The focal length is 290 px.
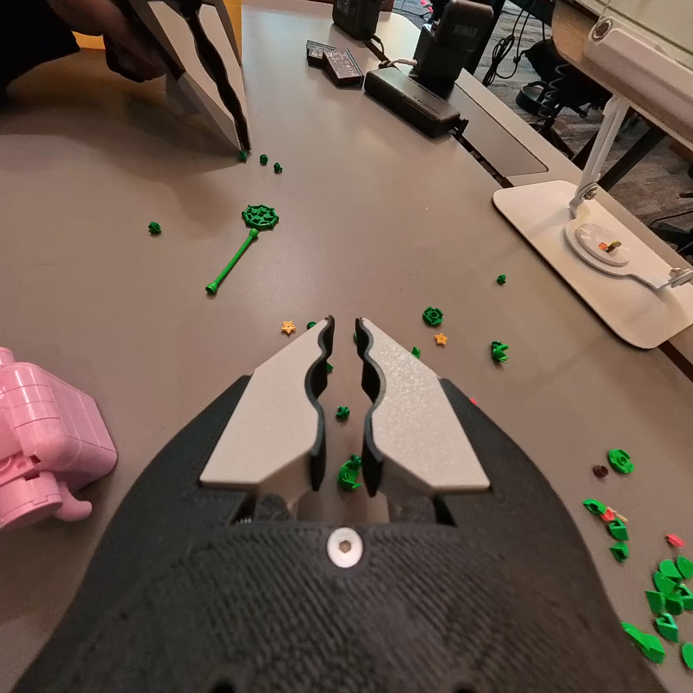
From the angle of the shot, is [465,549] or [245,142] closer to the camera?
[465,549]

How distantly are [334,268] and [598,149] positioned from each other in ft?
0.98

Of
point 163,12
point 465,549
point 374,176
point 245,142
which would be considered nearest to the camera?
point 465,549

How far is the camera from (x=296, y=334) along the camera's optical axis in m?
0.20

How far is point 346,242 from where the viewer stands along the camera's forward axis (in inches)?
10.17

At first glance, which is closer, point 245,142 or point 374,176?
point 245,142

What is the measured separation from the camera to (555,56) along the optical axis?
146.6cm

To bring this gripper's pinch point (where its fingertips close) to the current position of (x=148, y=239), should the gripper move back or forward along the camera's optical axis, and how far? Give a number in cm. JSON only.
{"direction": "forward", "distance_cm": 6.4}

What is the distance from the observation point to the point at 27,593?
0.12 metres

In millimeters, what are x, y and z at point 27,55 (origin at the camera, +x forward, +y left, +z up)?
(240, 263, 241)

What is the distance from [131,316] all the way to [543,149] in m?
0.57

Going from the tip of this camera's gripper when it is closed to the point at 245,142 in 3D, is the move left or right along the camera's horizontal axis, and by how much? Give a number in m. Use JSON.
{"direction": "left", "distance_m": 0.097}

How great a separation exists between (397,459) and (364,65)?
60.0cm

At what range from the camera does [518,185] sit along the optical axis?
0.37m

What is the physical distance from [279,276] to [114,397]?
0.13 m

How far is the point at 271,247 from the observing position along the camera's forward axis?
0.24 m

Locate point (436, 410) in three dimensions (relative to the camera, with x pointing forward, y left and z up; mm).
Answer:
(82, -25, -18)

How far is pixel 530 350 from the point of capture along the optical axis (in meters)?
0.24

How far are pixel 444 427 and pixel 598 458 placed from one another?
0.676 ft

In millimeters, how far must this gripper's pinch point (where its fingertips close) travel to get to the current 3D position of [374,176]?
237

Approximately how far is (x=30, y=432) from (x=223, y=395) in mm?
83

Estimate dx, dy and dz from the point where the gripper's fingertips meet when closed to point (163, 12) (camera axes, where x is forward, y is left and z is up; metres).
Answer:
(0.064, 0.136, 0.234)

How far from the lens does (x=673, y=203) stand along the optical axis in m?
2.14

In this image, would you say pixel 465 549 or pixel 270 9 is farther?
pixel 270 9

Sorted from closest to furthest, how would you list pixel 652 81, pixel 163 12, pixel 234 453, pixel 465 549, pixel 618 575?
1. pixel 465 549
2. pixel 234 453
3. pixel 618 575
4. pixel 652 81
5. pixel 163 12

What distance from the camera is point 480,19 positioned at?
41.0 cm

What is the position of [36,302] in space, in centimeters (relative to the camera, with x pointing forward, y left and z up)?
(17.8, 19.0, 2.7)
